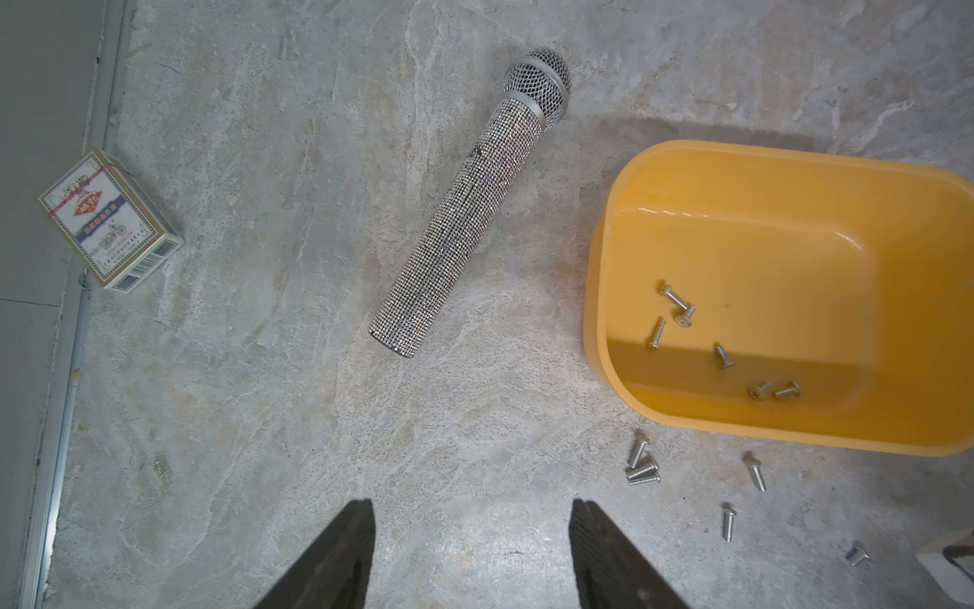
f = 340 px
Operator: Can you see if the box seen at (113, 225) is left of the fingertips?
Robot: Yes
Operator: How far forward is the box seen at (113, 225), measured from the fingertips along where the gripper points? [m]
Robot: Something like 0.193 meters.
